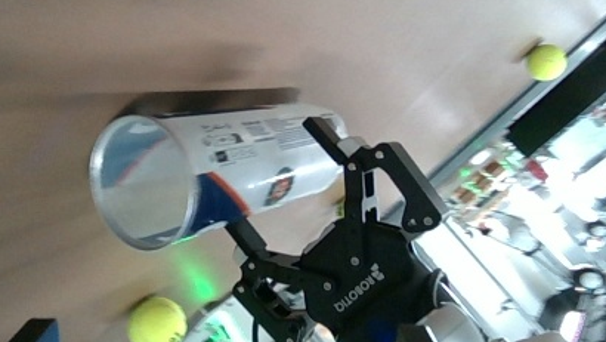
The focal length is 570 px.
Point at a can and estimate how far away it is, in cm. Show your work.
Pixel: (246, 176)
Edges: (214, 112), (222, 226)
Apparent span = sqrt((222 - 214)**2 + (226 - 112)**2) = 114 px
Real span ~ 6.9 cm
Depth = focal length * real span / apparent span = 570 * 6.9 / 114 = 34.5 cm
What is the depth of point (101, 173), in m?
0.33
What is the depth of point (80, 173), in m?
0.34
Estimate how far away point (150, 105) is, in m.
0.34
